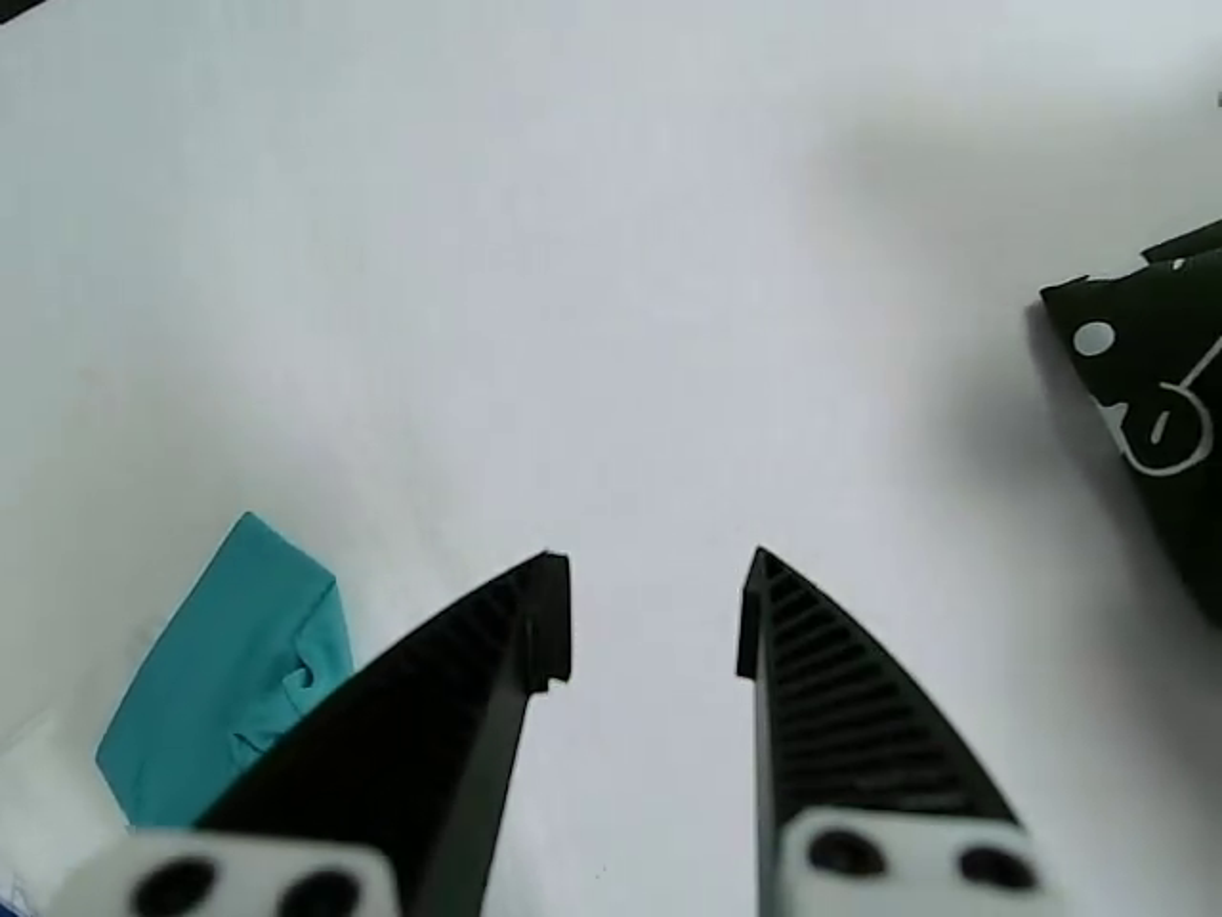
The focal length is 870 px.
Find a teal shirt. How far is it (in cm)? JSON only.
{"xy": [220, 669], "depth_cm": 31.4}
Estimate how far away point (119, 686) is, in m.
0.327
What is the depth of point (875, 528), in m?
0.279
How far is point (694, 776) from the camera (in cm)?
28.8
